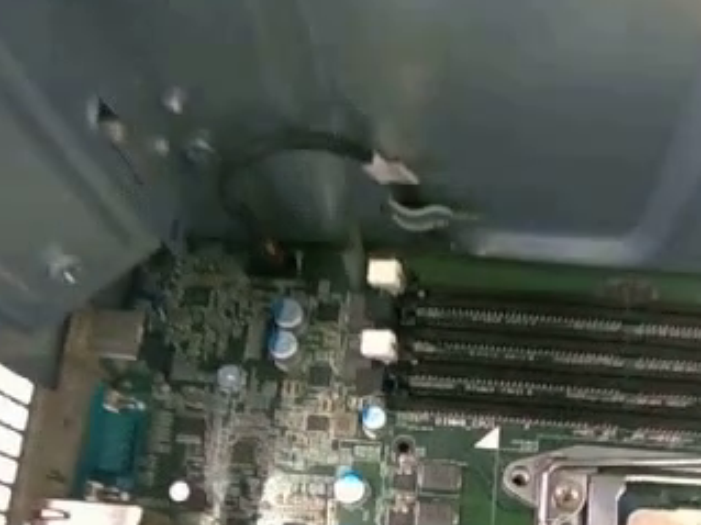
Query: Please tell me the depth of the grey case wall at 552,56 as seen from the camera. Tell me briefly.
Result: Roughly 16.9 centimeters from the viewpoint.
Query: the camera and the spot at pixel 335,84 more than 8 centimeters apart?
Result: Yes
Query: Estimate how far from the lens the spot at pixel 60,266 is. Tell me briefly.
Result: It's about 18.9 centimeters away.
